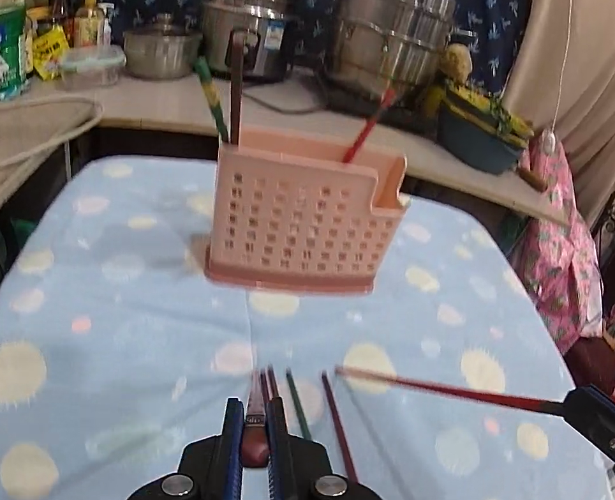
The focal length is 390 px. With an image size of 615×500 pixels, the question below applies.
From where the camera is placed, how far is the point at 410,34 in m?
0.750

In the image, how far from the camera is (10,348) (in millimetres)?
260

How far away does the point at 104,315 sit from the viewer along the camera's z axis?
0.319 m

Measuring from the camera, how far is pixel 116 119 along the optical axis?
23.42 inches

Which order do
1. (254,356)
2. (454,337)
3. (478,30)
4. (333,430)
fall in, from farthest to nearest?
(478,30) → (454,337) → (254,356) → (333,430)

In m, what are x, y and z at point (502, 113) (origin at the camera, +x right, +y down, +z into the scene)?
(0.426, -0.305, 0.744)

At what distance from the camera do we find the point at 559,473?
0.297 m

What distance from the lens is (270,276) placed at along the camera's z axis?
1.296ft

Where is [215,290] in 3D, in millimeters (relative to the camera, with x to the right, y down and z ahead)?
(-91, 40, 379)

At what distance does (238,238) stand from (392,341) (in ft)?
0.601

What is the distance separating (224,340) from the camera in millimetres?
334

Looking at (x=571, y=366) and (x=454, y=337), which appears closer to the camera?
(x=454, y=337)

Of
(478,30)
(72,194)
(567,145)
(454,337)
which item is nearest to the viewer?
(454,337)

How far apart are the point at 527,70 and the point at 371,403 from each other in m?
1.180

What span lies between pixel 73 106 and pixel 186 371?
20.11 inches

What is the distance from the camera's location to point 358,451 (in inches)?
11.03

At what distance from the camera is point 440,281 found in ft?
1.613

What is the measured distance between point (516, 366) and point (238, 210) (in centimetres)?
35.6

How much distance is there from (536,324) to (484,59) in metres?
0.923

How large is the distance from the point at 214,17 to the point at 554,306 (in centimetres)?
115.0

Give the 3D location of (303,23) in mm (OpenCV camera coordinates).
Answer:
(12, -700, 1070)

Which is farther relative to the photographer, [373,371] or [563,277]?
[563,277]

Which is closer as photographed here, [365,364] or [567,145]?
[365,364]
